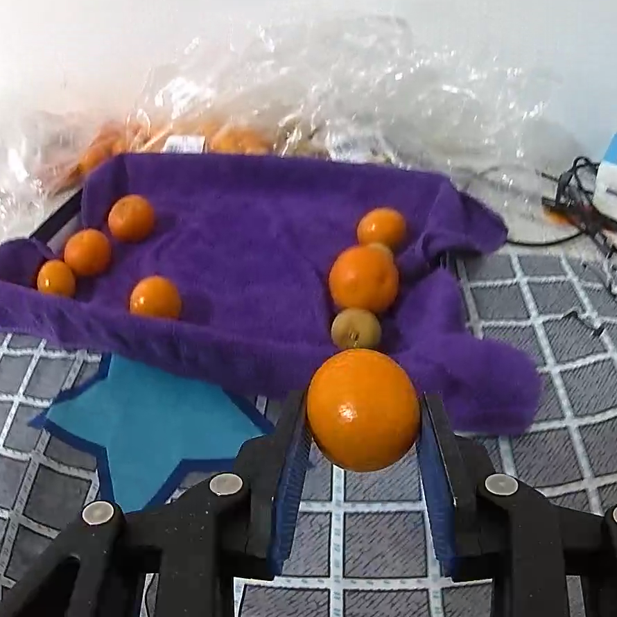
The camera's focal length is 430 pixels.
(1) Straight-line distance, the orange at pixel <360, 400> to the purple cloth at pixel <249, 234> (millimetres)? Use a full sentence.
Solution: A straight line from the orange at pixel <360, 400> to the purple cloth at pixel <249, 234> would be 247 mm long.
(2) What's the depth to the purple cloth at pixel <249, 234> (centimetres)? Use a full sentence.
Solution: Measured from the camera, the purple cloth at pixel <249, 234> is 32.1 cm away.
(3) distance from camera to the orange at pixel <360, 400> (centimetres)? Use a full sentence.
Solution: The depth of the orange at pixel <360, 400> is 10.1 cm.
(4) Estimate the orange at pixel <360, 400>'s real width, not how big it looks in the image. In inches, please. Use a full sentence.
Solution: The real width of the orange at pixel <360, 400> is roughly 1.1 in.
